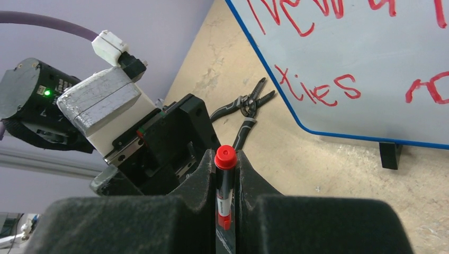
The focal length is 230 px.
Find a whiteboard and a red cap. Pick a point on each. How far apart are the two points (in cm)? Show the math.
Whiteboard: pixel (352, 54), depth ≈ 17.8 cm
Red cap: pixel (226, 155), depth ≈ 11.3 cm
Offset in the image plane ≈ 12.2 cm
Depth offset = 17.8 − 11.3 = 6.5 cm
Total distance = √(offset in the image plane² + depth offset²) = √(12.2² + 6.5²) = 13.8 cm
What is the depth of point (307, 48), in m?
0.199
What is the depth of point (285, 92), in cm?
26.3
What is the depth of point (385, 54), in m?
0.163
